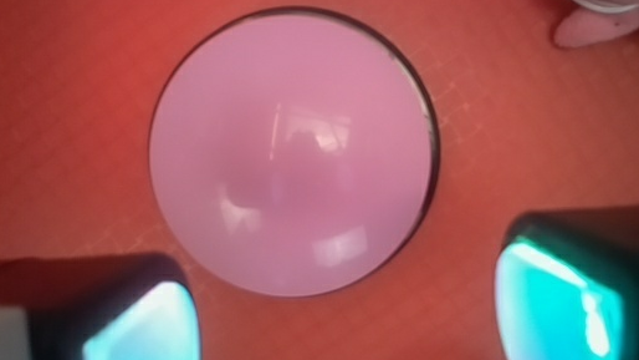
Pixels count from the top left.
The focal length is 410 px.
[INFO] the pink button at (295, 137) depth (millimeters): 99
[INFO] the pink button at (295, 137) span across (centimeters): 7.2
